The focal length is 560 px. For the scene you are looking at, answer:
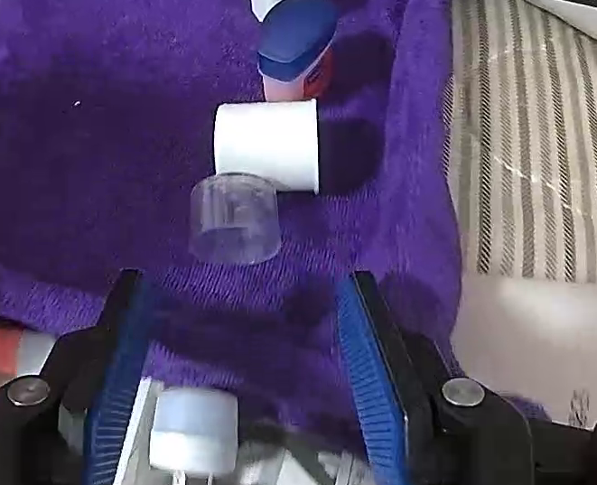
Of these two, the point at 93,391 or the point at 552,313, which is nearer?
the point at 93,391

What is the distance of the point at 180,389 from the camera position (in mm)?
143

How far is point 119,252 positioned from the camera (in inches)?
6.90

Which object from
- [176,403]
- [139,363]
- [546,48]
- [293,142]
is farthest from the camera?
[546,48]

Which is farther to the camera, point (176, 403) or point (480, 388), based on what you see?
point (176, 403)

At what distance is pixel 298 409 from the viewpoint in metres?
0.139

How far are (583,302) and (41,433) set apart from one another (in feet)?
0.508

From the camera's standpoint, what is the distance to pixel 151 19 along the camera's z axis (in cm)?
22.2

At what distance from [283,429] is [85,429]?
88 millimetres

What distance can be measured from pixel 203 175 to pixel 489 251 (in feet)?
0.326

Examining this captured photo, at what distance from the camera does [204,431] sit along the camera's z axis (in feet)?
0.452

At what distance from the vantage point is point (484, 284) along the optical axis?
169mm

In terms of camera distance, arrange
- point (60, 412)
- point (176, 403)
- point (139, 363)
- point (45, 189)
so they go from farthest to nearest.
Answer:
1. point (45, 189)
2. point (176, 403)
3. point (139, 363)
4. point (60, 412)

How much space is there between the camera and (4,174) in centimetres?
18.9

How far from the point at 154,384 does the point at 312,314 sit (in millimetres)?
52

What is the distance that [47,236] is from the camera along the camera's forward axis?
7.01 inches

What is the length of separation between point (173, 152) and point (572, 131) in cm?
15.3

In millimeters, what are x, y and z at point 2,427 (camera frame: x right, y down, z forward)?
(-42, 29, 70)

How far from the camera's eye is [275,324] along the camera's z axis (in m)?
0.164

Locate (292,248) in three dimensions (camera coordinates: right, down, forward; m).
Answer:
(-0.002, 0.002, 0.175)

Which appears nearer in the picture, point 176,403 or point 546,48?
point 176,403

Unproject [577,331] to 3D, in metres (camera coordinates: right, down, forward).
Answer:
(0.087, 0.030, 0.157)

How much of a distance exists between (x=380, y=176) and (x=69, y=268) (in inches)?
4.24
